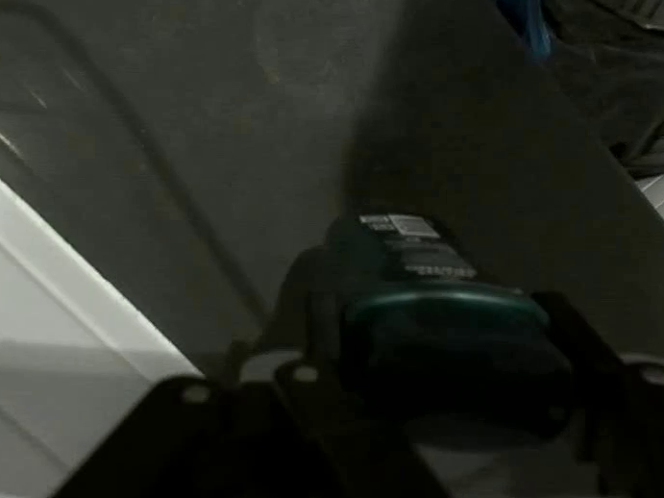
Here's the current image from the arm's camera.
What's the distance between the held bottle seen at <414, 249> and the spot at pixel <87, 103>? 191 mm
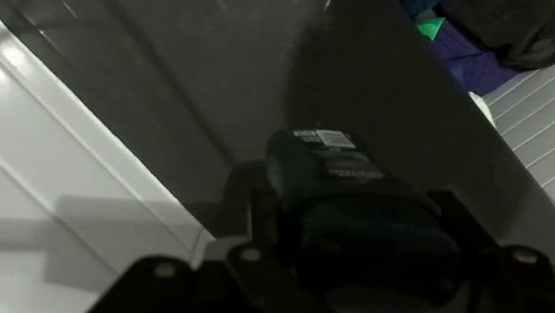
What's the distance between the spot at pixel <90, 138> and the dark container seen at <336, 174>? 267 mm
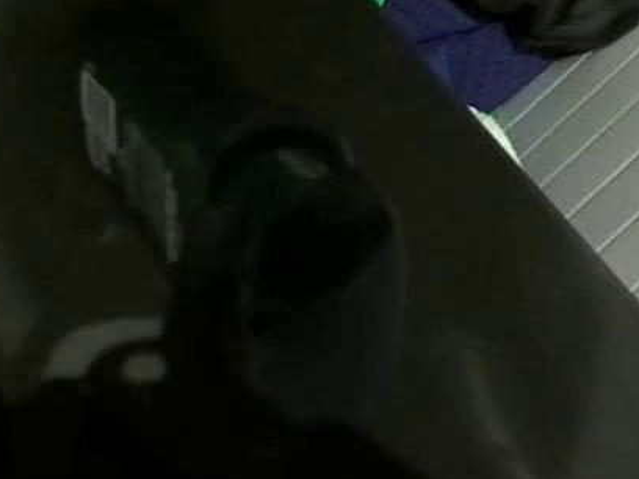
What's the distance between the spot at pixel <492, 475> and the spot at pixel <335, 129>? 123 mm
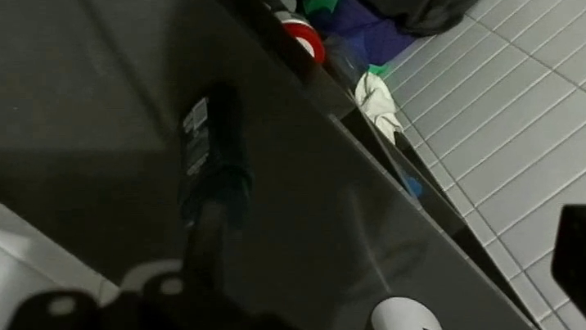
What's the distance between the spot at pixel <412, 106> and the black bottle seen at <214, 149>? 953 mm
